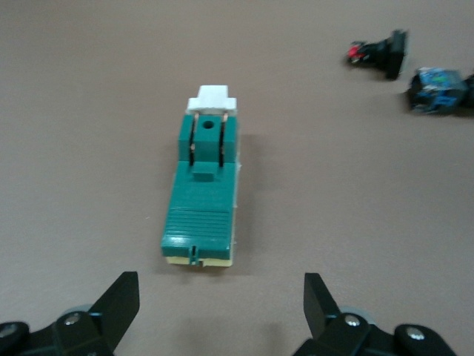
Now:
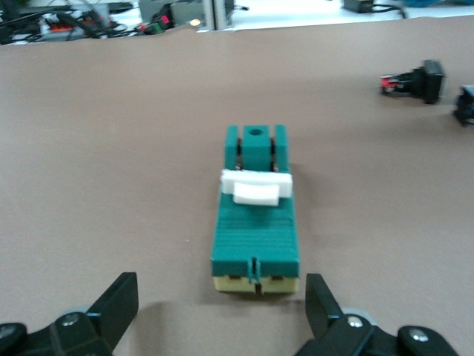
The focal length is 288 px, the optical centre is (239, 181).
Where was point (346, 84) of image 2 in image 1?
[317, 48]
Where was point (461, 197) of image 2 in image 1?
[384, 185]
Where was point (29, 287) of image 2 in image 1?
[15, 256]
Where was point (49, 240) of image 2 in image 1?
[27, 214]
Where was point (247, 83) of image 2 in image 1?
[218, 39]
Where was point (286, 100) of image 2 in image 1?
[254, 65]
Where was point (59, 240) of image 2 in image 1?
[36, 214]
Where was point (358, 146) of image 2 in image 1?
[311, 126]
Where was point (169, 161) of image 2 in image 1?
[134, 134]
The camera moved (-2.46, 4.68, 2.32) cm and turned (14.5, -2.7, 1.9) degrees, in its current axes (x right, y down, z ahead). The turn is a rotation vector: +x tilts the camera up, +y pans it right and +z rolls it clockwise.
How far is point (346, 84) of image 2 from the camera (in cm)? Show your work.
Same point in image 1: (317, 48)
Lens distortion: small
Without the rotation = (317, 48) rotated by (-14.5, 2.7, -1.9) degrees = (322, 125)
Disparity in y = 125 - 84 = 41 px
Pixels from centre = 125 - 181 = -56 px
Depth = (focal length * move down - pixels from centre * move ahead) / disparity = (288 * 4.68 - (-56) * 2.32) / 41 = (1347.84 - (-129.92)) / 41 = 1477.76 / 41 = 36.0 cm
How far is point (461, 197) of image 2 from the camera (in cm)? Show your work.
Same point in image 1: (384, 185)
Lens distortion: small
Without the rotation = (384, 185) rotated by (-14.5, 2.7, -1.9) degrees = (408, 255)
Disparity in y = 255 - 197 = 58 px
Pixels from centre = 255 - 181 = 74 px
Depth = (focal length * move down - pixels from centre * move ahead) / disparity = (288 * 4.68 - 74 * 2.32) / 58 = (1347.84 - 171.68) / 58 = 1176.16 / 58 = 20.3 cm
